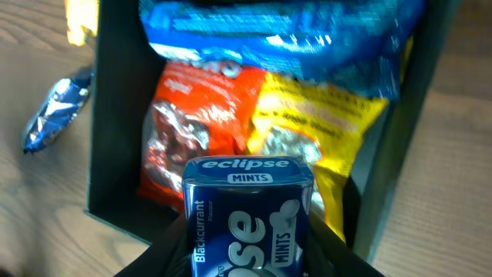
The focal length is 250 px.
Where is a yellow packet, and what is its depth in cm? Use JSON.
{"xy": [313, 120], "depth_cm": 15.5}
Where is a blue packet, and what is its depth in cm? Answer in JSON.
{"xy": [67, 97], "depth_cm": 26.5}
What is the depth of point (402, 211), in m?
0.180
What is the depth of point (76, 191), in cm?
31.9
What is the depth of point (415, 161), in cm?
17.2
